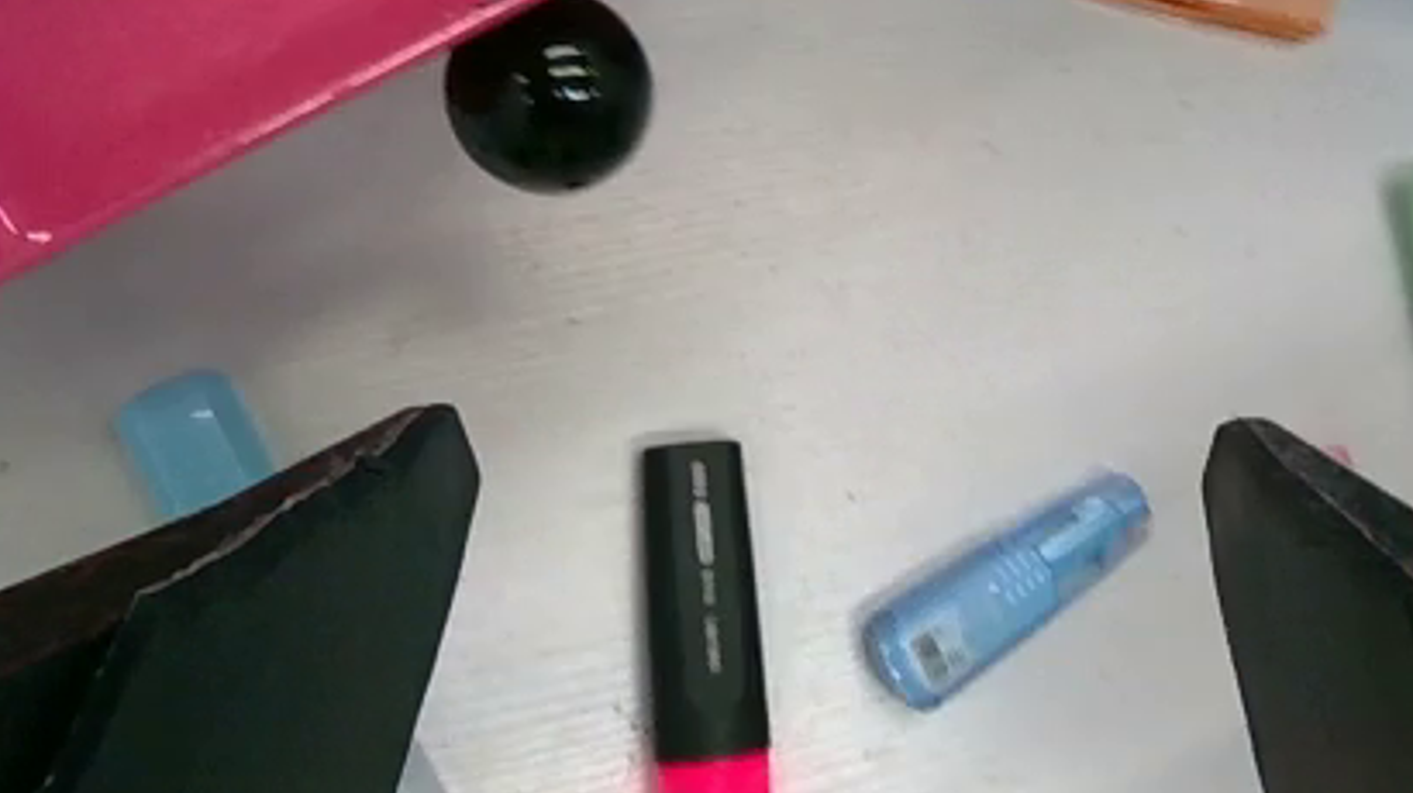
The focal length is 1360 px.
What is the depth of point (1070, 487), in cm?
36.5
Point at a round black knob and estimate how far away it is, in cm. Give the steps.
Position in the image: (549, 91)
Opposite edges: (462, 146), (642, 52)
Size in the image = sqrt((642 - 462)^2 + (146 - 52)^2) = 203 px
Physical size: about 3.0 cm
Depth = focal length * physical size / size in the image = 1360 * 3.0 / 203 = 20.1 cm
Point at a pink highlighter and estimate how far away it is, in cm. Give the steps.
Position in the image: (704, 622)
Opposite edges: (652, 676), (762, 669)
Size in the image = sqrt((762 - 652)^2 + (676 - 669)^2) = 110 px
Physical size: about 2.5 cm
Depth = focal length * physical size / size in the image = 1360 * 2.5 / 110 = 30.9 cm
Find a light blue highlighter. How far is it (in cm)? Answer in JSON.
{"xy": [191, 436], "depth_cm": 27.6}
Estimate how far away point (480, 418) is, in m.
0.312
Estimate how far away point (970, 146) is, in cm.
36.4
